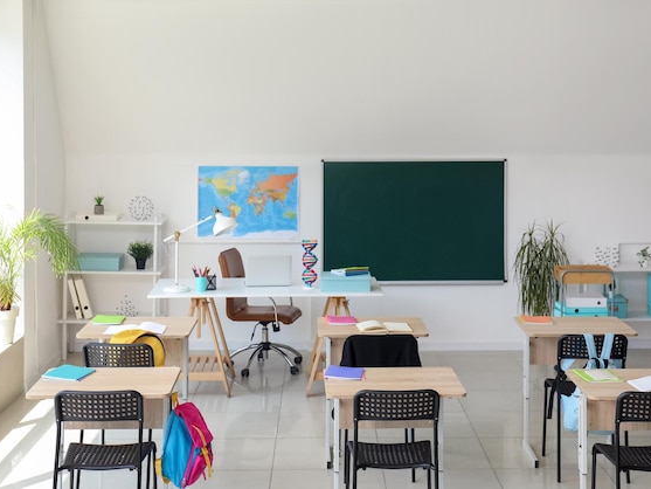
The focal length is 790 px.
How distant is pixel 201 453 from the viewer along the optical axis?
4079mm

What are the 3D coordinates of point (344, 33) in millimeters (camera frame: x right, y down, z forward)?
(165, -1861, 6976)

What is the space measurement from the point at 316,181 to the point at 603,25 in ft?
9.99

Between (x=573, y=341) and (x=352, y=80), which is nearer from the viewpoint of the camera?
(x=573, y=341)

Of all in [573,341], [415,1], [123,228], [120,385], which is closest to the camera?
[120,385]

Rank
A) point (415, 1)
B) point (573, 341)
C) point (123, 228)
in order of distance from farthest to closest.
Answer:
1. point (123, 228)
2. point (415, 1)
3. point (573, 341)

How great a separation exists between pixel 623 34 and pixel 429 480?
4.81 meters

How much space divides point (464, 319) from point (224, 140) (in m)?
3.04

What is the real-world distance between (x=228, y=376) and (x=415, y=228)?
96.2 inches

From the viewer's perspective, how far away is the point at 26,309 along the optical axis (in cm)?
655

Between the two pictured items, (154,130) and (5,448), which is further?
(154,130)

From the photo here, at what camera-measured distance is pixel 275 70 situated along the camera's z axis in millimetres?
7269

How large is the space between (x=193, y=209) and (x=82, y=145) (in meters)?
1.25

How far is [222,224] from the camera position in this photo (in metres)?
6.47

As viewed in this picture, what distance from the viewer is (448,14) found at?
22.5 feet

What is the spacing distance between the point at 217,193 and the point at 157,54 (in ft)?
4.97

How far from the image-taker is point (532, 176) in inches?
317

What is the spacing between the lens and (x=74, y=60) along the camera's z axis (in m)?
7.20

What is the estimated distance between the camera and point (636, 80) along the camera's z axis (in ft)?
24.4

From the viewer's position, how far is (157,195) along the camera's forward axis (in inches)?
313

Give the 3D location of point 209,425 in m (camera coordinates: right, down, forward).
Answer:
(-0.85, 1.33, 5.83)

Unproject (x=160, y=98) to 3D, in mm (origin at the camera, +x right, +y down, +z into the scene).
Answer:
(-1557, -1375, 7483)

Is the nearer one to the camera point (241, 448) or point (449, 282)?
point (241, 448)
